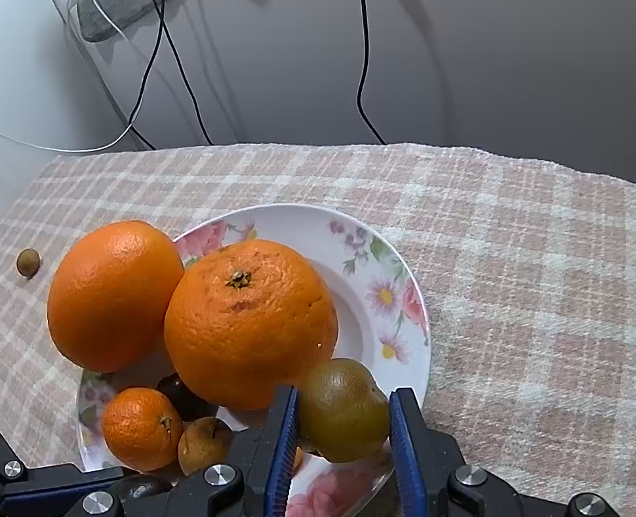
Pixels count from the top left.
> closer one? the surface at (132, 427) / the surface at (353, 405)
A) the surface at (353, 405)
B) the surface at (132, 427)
A) the surface at (353, 405)
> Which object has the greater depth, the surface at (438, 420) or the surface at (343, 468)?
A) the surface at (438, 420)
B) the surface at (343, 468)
A) the surface at (438, 420)
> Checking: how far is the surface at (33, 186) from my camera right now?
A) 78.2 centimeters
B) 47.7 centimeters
B) 47.7 centimeters
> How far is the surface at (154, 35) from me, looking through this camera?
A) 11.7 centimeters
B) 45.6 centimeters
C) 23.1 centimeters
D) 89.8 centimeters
B) 45.6 centimeters
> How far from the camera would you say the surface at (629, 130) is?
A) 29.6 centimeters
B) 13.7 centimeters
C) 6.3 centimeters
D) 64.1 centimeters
A) 29.6 centimeters
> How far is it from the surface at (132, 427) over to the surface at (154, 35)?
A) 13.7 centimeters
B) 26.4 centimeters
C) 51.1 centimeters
C) 51.1 centimeters
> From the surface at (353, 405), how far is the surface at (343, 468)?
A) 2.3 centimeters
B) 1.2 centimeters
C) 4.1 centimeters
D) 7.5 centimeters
C) 4.1 centimeters
